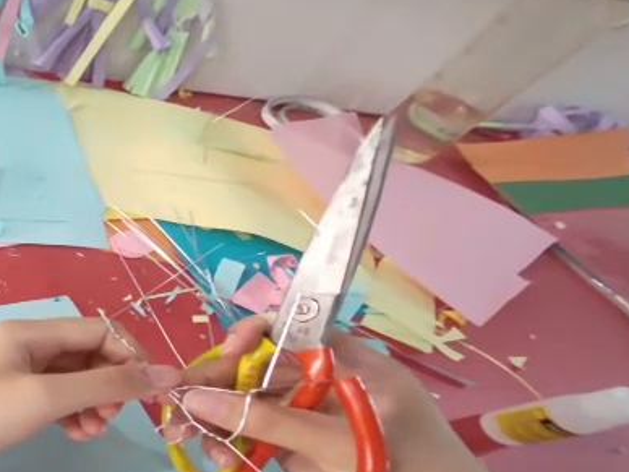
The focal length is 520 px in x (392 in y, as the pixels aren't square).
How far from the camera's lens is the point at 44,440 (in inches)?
8.78

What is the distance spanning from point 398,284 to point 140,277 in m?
0.217

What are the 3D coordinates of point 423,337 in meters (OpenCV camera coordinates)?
(0.075, 0.096, 0.465)

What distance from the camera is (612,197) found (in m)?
0.874

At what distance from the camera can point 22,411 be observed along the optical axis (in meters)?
0.150

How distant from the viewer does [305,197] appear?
517 millimetres

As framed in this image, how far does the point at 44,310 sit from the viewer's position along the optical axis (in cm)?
29.0

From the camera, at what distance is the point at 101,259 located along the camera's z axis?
13.86 inches

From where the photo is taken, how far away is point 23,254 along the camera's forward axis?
1.038ft

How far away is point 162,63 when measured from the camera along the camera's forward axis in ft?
1.786

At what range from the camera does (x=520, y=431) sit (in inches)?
15.97

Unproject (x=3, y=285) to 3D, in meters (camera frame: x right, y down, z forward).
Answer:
(-0.164, 0.026, 0.286)

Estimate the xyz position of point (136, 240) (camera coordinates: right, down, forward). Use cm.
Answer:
(-10.8, -0.6, 38.4)
